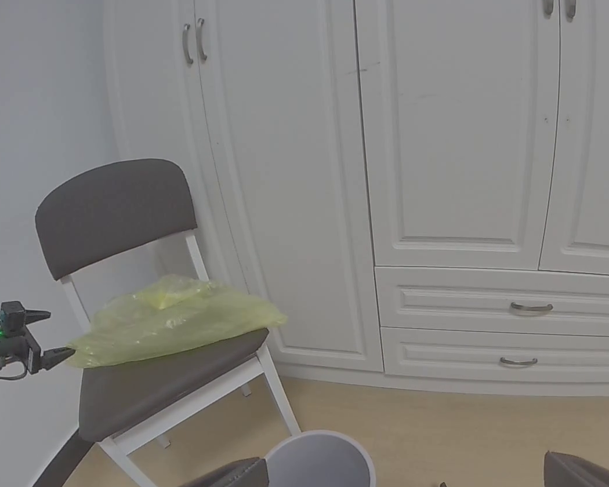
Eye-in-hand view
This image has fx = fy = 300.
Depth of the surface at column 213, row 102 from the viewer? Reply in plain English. The range from the camera to the surface at column 213, row 102 is 765 mm.
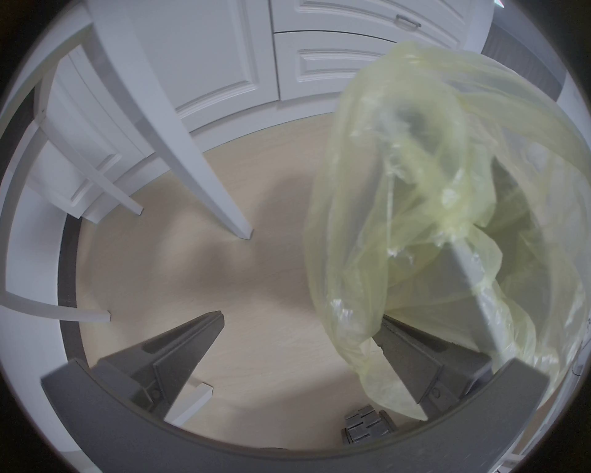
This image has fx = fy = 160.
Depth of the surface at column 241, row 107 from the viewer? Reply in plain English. The range from the camera to the surface at column 241, row 107 is 332 mm.
